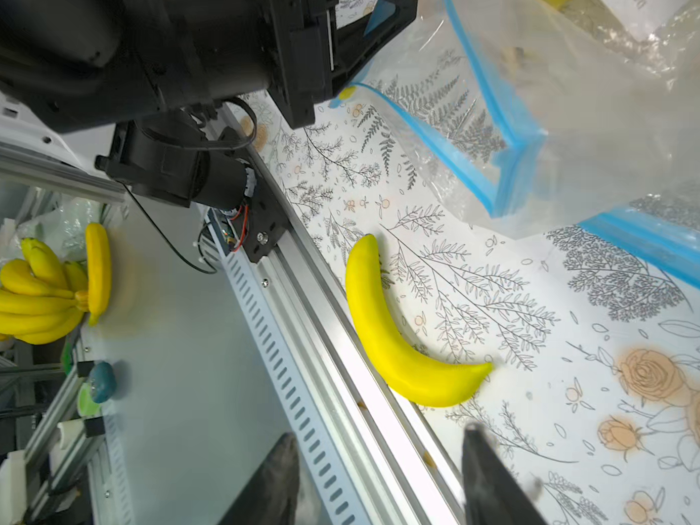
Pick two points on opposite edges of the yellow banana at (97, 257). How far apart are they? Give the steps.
Physical size: about 15.8 cm
Edges: (96, 223), (100, 315)
Apparent size = sqrt((100 - 96)^2 + (315 - 223)^2) = 92 px
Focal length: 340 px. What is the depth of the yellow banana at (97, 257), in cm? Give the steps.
Distance = focal length * physical size / apparent size = 340 * 15.8 / 92 = 58.4 cm
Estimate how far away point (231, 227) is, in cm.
43.8
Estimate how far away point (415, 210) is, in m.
0.30
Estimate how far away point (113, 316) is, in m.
0.60
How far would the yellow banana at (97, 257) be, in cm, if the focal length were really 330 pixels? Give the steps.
Distance = focal length * physical size / apparent size = 330 * 15.8 / 92 = 56.7 cm
